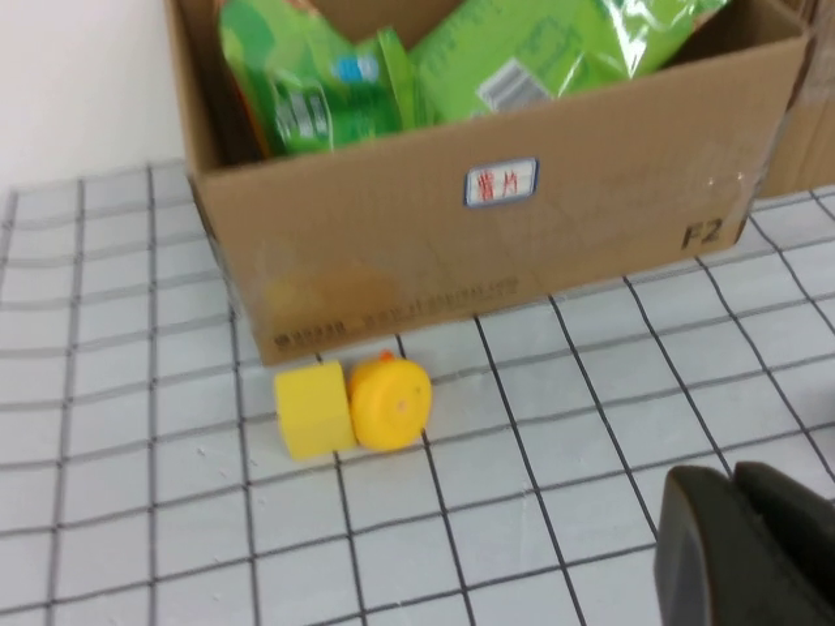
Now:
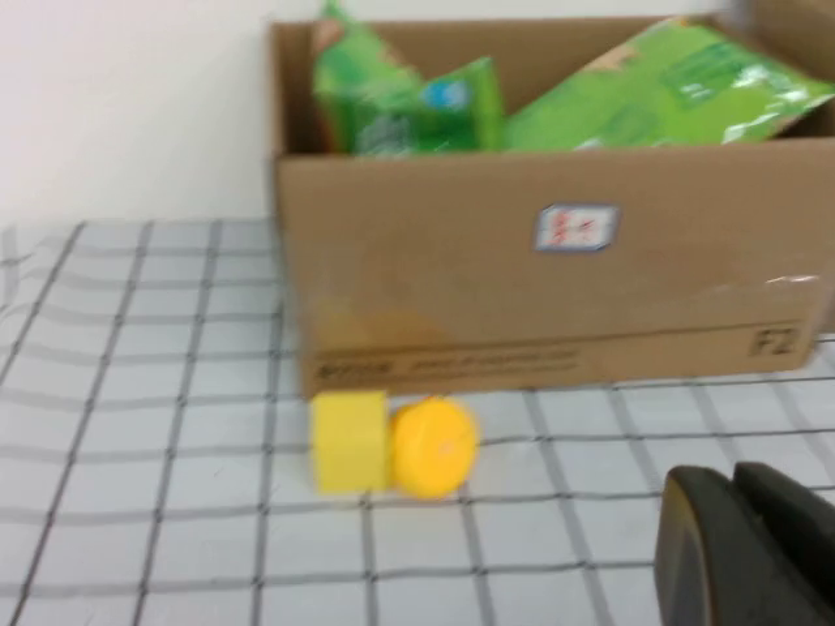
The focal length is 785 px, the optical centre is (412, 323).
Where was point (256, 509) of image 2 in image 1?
[239, 487]
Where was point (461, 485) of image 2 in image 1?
[421, 431]
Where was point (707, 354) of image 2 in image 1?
[642, 255]
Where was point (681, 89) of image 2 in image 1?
out of view
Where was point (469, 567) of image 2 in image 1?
[437, 510]
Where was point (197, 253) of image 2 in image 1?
[137, 208]
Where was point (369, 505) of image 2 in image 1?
[340, 464]
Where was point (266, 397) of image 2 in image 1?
[232, 366]
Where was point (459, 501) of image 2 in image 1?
[423, 445]
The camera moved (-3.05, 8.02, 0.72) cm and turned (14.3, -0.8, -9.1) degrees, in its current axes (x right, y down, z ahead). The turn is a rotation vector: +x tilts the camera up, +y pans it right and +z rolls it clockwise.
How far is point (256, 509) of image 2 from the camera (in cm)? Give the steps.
Match in image 1: (239, 487)
Lens distortion: small
Corrected for the turn = (239, 487) rotated by (-14.3, 0.8, 9.1) degrees = (194, 673)
Shift in y = 673 - 509 = 164 px
Pixels from centre = 673 - 323 = 350 px
Depth = (focal length · move down - pixels from centre · move ahead) / shift = (785 · 8.02 - 350 · 0.72) / 164 = (6295.7 - 252) / 164 = 6043.7 / 164 = 36.9 cm
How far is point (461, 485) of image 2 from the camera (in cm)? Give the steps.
Match in image 1: (421, 431)
Lens distortion: small
Corrected for the turn = (421, 431) rotated by (-14.3, 0.8, 9.1) degrees = (398, 642)
Shift in y = 642 - 485 = 157 px
Pixels from centre = 642 - 323 = 319 px
Depth = (focal length · move down - pixels from centre · move ahead) / shift = (785 · 8.02 - 319 · 0.72) / 157 = (6295.7 - 229.68) / 157 = 6066.02 / 157 = 38.6 cm
